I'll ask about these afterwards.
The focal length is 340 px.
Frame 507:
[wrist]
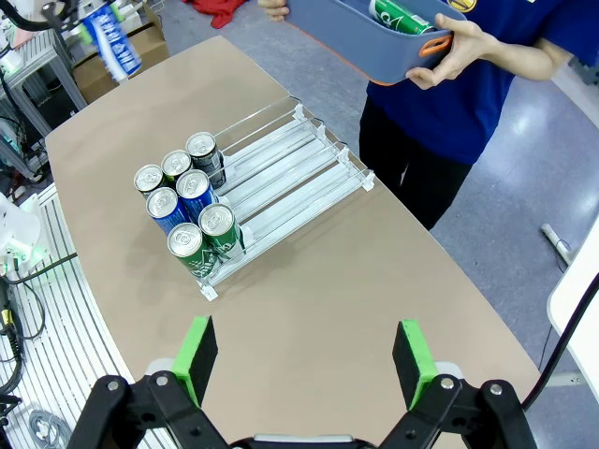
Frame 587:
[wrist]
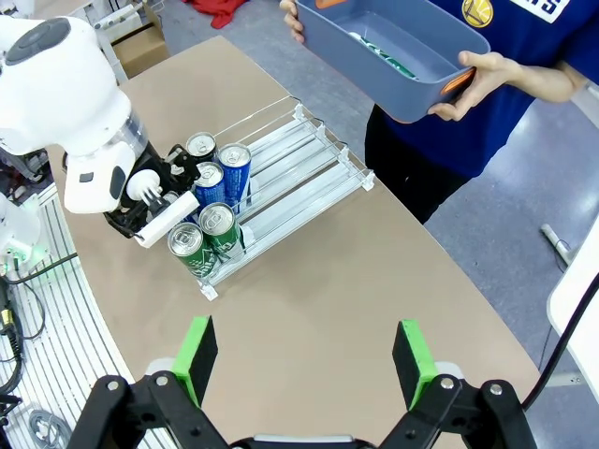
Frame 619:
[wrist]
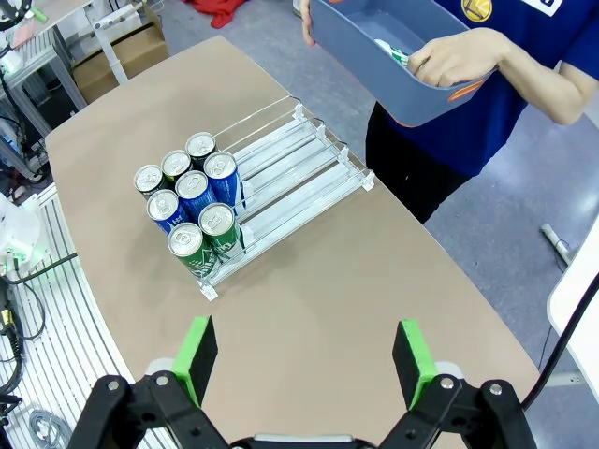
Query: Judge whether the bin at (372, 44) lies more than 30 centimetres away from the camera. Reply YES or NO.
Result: YES
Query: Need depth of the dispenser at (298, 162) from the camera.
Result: 66.6 centimetres
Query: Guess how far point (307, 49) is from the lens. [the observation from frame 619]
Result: 207.1 centimetres
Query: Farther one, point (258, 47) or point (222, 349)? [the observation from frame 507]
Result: Point (258, 47)
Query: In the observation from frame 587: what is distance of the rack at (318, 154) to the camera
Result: 67.4 centimetres
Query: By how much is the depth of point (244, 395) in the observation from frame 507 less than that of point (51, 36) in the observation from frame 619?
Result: 75.0 centimetres
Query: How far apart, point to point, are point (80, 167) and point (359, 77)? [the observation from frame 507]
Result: 179.9 centimetres
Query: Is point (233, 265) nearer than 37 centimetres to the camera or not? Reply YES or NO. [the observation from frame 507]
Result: NO
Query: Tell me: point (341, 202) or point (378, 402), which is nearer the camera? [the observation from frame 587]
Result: Point (378, 402)
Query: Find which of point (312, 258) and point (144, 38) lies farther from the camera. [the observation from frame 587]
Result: Point (144, 38)
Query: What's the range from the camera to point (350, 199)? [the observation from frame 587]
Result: 63.8 centimetres
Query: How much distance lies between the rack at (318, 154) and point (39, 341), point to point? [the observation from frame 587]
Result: 82.1 centimetres
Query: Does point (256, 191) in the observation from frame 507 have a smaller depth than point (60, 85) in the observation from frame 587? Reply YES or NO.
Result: NO
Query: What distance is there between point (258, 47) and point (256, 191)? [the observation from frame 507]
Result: 188.6 centimetres
